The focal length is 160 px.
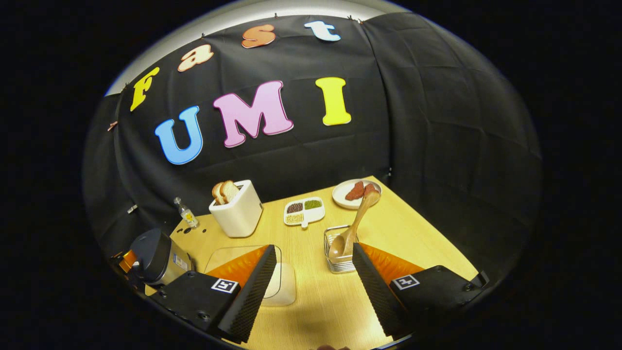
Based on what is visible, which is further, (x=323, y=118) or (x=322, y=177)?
(x=322, y=177)

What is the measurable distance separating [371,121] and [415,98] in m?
0.331

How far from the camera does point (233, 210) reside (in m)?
0.468

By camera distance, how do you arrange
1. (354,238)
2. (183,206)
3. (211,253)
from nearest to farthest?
1. (354,238)
2. (211,253)
3. (183,206)

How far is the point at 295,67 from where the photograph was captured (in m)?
0.626

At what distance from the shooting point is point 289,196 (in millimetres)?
878

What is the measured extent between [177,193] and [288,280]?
0.873 m

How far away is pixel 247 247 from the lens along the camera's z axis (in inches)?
18.19

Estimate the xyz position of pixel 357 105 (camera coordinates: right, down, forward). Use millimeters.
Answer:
(267, -484, 785)

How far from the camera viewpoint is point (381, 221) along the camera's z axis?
17.97 inches

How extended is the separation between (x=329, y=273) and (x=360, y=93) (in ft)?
3.200

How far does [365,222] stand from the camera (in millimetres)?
470

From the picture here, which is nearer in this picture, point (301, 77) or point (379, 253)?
point (379, 253)

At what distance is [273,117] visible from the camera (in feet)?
2.325

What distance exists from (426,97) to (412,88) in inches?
4.34

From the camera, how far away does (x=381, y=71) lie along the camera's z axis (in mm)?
707

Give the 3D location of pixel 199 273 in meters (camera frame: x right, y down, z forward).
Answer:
(-0.074, 0.070, 0.063)

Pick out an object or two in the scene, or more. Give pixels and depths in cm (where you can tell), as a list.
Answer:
- cooker (155,260)
- white toaster (236,209): 47.7 cm
- wooden spoon (357,221): 31.5 cm
- wooden table (413,233): 36.3 cm
- small bottle (184,212): 56.7 cm
- wire chopstick holder (344,262)
